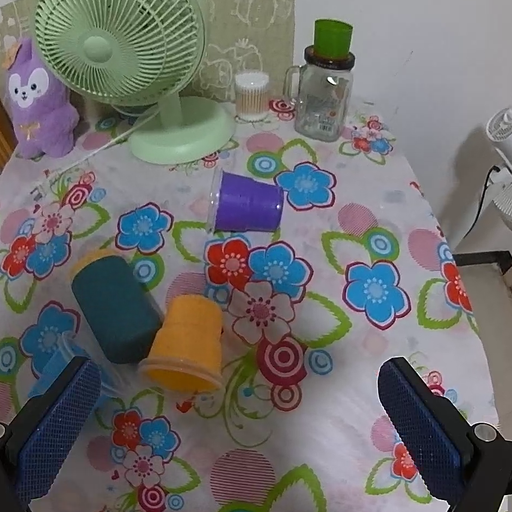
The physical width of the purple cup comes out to 0.079 m.
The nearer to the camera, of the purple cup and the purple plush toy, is the purple cup.
